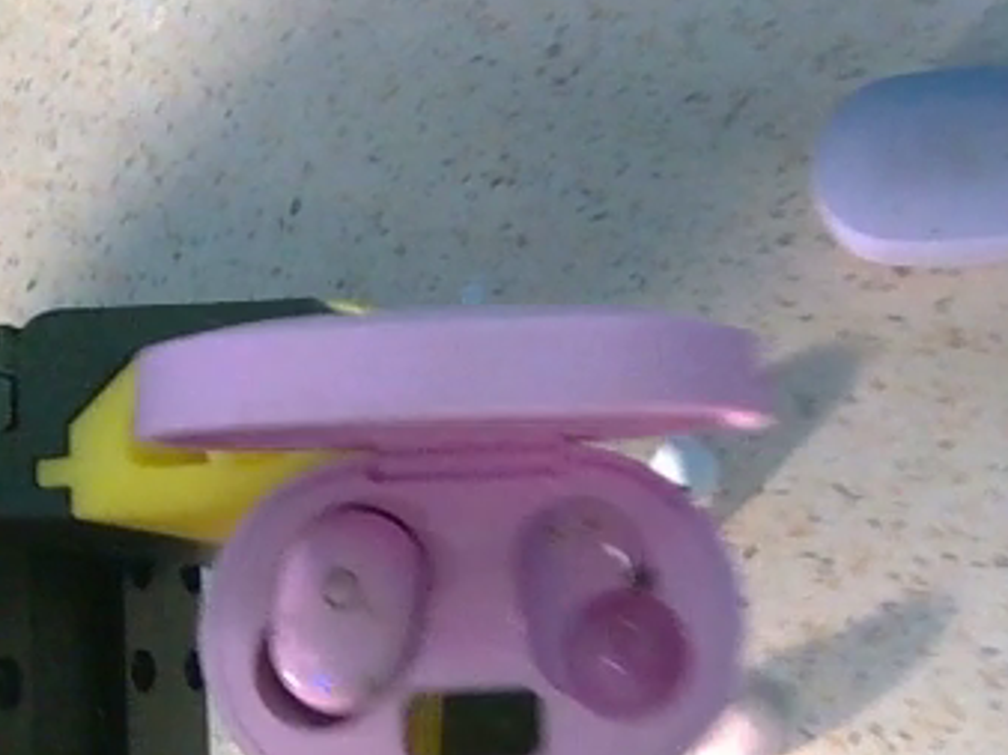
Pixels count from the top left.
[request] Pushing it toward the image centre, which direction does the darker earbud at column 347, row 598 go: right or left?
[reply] Right.
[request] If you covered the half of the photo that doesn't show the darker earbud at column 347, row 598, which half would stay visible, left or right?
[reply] Left.
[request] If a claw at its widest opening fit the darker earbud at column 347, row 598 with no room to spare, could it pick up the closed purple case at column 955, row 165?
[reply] No.
